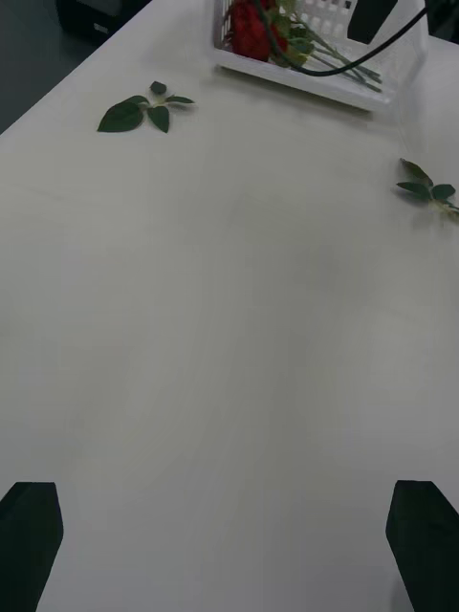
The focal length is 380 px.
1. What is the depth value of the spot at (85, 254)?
42.3 cm.
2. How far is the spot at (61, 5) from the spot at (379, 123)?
222.1 cm.
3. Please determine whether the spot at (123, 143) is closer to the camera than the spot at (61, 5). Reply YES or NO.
YES.
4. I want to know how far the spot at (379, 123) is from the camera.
66.7 cm.
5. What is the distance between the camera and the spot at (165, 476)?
31.9 cm.
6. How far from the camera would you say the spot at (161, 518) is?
30.3 cm.
